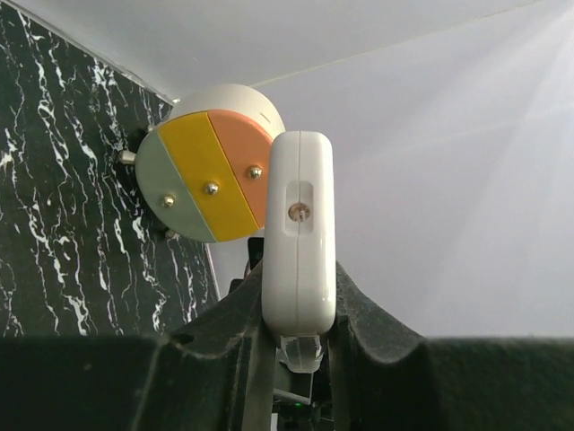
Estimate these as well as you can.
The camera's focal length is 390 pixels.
- Relative to the camera, is the point at 175,244 farther off than the point at 103,25? Return a boolean.
- true
- Relative to the camera, is the point at 144,294 farther off than the point at 456,233? Return a boolean.
- false
- Relative to the camera, is the point at 490,168 farther off than the point at 149,40? Return a boolean.
- true
- what's the real distance the point at 461,35 to the point at 103,25
- about 70.9cm
- Compute the depth of the point at 461,35 in camera coordinates.
- about 83.0cm
